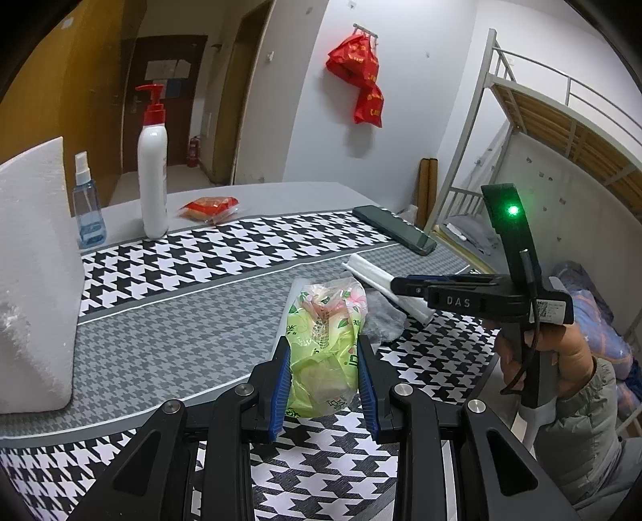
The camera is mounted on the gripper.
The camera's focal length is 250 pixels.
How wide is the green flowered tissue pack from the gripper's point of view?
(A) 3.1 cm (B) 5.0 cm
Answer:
A
